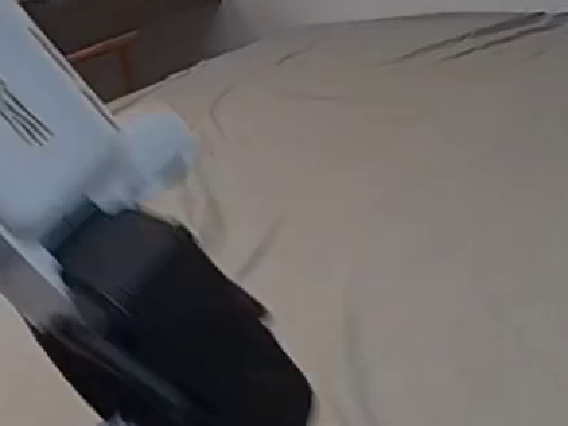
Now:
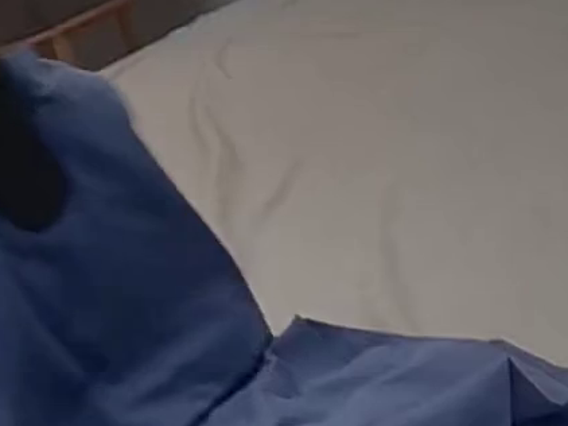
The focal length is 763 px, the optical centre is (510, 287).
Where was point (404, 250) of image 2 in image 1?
[367, 330]
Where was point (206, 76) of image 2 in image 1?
[199, 128]
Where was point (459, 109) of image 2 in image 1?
[435, 190]
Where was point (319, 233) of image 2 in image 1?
[290, 306]
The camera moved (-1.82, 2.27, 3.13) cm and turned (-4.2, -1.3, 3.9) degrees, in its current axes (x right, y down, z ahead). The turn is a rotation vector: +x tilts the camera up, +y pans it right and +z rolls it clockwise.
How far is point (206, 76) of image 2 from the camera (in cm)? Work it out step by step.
Match in image 1: (199, 128)
Lens distortion: too large to triangulate
Estimated depth: about 105.9 cm
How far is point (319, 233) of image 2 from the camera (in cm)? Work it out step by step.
Match in image 1: (290, 306)
Lens distortion: too large to triangulate
Estimated depth: about 55.5 cm
